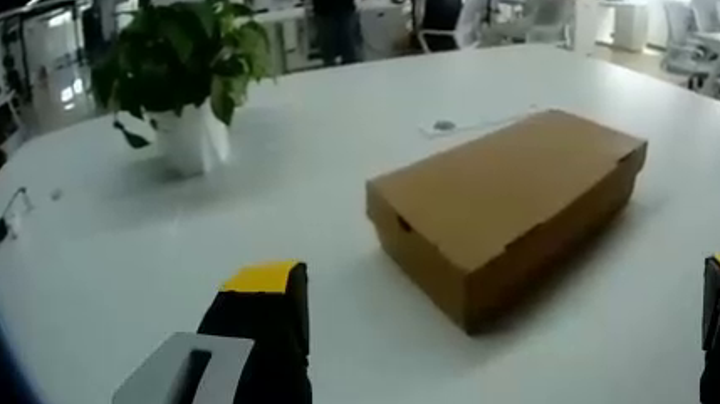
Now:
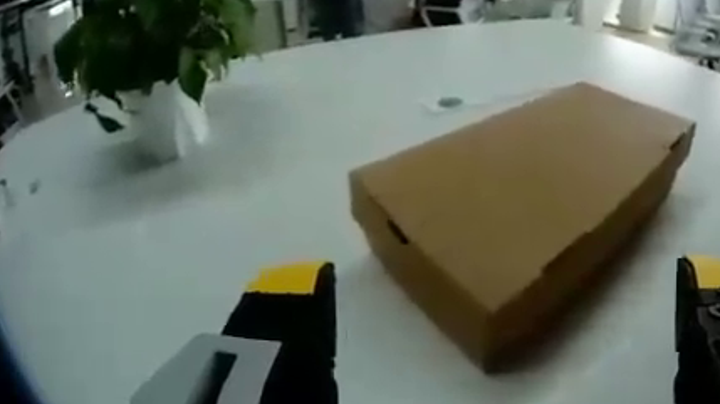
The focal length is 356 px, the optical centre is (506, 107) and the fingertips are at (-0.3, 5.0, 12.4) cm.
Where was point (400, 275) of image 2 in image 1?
[403, 261]
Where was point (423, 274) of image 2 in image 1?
[420, 257]
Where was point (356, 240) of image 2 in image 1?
[368, 236]
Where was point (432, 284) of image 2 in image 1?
[426, 264]
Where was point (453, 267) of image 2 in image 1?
[443, 246]
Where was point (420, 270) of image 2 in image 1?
[417, 254]
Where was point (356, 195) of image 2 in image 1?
[371, 198]
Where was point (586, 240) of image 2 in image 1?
[541, 229]
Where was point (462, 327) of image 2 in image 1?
[448, 297]
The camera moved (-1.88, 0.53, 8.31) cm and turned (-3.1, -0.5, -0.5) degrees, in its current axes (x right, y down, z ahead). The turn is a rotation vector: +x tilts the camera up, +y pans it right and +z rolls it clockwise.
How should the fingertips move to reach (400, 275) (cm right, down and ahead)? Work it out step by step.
Same point in image 1: (403, 261)
Lens distortion: large, but it has little effect on this depth
Without the rotation = (403, 261) rotated by (3.1, 0.5, 0.5) degrees = (407, 237)
Shift in y = 237 - 275 = -38 px
Pixels from centre = 237 - 107 = 130 px
Depth = (focal length * move down - pixels from centre * move ahead) / shift = (356 * 0.53 - 130 * 8.31) / (-38) = (188.68 - 1080.3) / (-38) = -891.62 / (-38) = 23.5 cm
Right of the camera: about -7.8 cm
Down from the camera: about 12.6 cm
From the fingertips = (right, down, depth) - fingertips = (-7.8, 12.6, 23.5) - (-0.3, 5.0, 12.4) = (-7.5, 7.6, 11.1) cm
Between the fingers? no
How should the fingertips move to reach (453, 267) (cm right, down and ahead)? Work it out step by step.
Same point in image 1: (443, 246)
Lens distortion: small
Without the rotation = (443, 246) rotated by (3.1, 0.5, 0.5) degrees = (446, 224)
Shift in y = 224 - 267 = -43 px
Pixels from centre = 224 - 107 = 117 px
Depth = (focal length * move down - pixels from centre * move ahead) / shift = (356 * 0.53 - 117 * 8.31) / (-43) = (188.68 - 972.27) / (-43) = -783.59 / (-43) = 18.2 cm
Right of the camera: about -2.9 cm
Down from the camera: about 8.9 cm
From the fingertips = (right, down, depth) - fingertips = (-2.9, 8.9, 18.2) - (-0.3, 5.0, 12.4) = (-2.6, 3.9, 5.8) cm
Between the fingers? no
